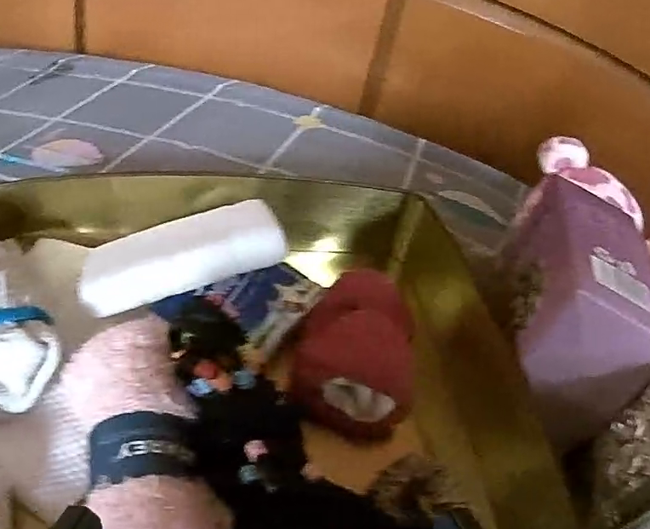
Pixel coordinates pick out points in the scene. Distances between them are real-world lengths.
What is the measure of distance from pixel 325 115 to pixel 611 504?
42.1 centimetres

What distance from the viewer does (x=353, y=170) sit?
0.431 m

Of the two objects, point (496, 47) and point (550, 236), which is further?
point (496, 47)

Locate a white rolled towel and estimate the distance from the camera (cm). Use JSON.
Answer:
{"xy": [186, 267], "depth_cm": 23.2}

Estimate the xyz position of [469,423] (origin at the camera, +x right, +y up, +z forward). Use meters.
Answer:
(0.074, -0.077, 0.248)

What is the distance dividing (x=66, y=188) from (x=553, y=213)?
26.7cm

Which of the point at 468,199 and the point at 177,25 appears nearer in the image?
the point at 468,199

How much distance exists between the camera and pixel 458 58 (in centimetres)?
49.3

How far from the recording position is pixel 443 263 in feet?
0.954

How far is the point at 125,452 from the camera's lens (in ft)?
0.539

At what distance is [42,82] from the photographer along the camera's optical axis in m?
0.496

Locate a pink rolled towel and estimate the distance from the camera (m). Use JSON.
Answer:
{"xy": [144, 485], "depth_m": 0.156}

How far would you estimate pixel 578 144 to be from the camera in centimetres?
31.4

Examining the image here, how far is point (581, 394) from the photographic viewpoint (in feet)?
0.708

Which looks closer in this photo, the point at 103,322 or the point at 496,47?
the point at 103,322

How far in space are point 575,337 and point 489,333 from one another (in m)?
0.049

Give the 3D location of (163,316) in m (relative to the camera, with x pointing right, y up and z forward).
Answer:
(-0.071, -0.022, 0.224)

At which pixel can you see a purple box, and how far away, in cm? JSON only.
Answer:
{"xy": [586, 306], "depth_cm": 19.4}

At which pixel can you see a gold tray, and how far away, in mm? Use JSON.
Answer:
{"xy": [450, 289], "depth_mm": 282}

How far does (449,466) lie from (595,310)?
0.102 meters

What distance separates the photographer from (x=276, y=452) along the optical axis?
0.589 feet
